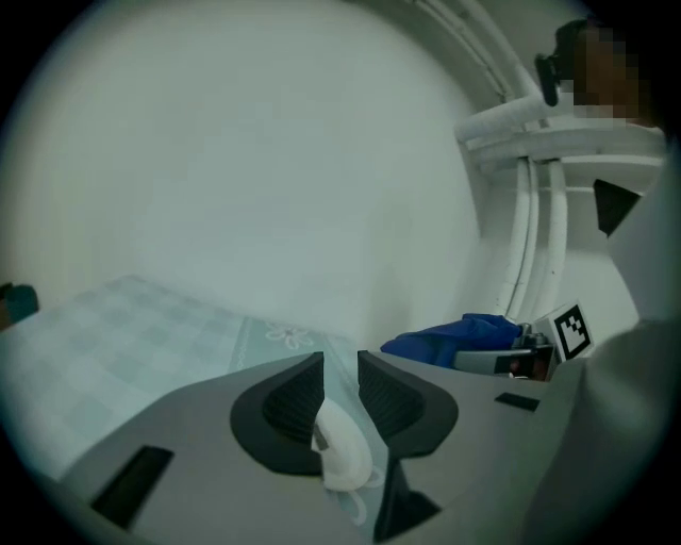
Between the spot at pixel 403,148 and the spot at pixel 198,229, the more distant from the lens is the spot at pixel 403,148.
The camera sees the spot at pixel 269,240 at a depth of 43.4 cm.
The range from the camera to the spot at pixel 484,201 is 84.9 cm.
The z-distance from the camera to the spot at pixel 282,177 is 41.3 cm.
